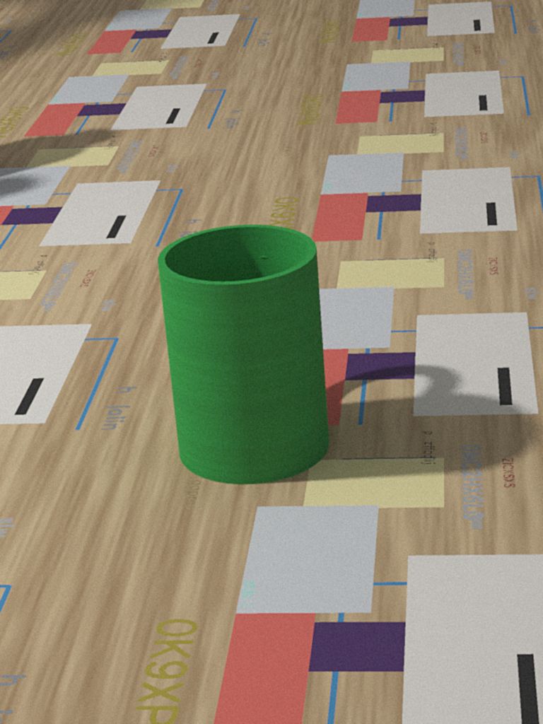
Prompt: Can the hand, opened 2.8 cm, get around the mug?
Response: no

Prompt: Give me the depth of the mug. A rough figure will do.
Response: 64 cm

